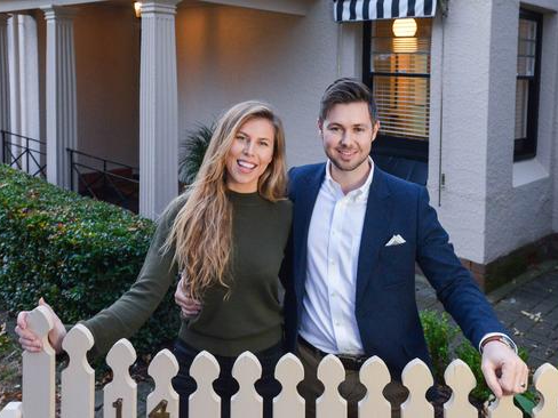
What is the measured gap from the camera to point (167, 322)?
5.03 metres

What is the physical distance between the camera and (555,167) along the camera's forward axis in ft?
26.6

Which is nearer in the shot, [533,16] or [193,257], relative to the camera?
[193,257]

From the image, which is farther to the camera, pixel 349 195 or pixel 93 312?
pixel 93 312

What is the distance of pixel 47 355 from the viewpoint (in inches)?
79.3

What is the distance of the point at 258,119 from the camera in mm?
2486

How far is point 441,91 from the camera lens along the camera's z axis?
708 cm

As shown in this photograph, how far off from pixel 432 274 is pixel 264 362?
28.0 inches

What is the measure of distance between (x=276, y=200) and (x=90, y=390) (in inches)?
37.3

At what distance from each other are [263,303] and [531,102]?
657cm

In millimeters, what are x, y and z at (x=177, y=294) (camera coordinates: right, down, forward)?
(-379, 319, 2559)

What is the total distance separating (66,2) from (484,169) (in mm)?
5466

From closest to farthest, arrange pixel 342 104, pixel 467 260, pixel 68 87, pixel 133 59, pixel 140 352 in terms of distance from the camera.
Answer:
1. pixel 342 104
2. pixel 140 352
3. pixel 467 260
4. pixel 68 87
5. pixel 133 59

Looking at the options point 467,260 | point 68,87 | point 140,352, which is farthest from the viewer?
point 68,87

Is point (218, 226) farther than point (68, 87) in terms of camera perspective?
No

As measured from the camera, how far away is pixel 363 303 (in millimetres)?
2405

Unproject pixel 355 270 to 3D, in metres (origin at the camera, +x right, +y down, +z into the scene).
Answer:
(0.27, 0.22, 2.44)

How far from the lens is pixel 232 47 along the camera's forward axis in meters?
9.49

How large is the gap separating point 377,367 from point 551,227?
275 inches

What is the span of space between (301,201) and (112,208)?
4196 millimetres

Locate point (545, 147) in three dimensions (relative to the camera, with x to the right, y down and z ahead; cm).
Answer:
(322, -74, 808)

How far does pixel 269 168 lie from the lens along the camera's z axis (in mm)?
2587

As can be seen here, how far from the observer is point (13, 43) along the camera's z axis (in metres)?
11.7
